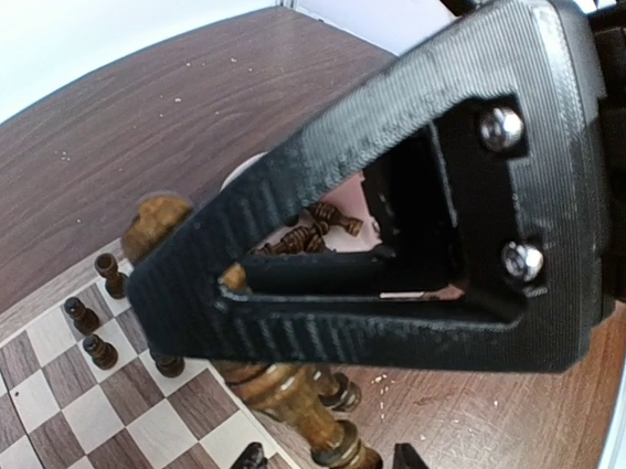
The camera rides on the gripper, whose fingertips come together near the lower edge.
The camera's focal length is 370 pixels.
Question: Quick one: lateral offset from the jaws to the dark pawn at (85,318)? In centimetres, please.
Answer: left 14.3 centimeters

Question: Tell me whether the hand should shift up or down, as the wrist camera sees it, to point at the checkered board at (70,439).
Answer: down

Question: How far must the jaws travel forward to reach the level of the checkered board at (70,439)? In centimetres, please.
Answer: around 4.0 centimeters

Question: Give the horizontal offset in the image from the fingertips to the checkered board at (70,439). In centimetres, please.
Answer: left 14.5 centimeters

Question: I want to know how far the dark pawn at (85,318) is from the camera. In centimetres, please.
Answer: around 18.5 centimeters

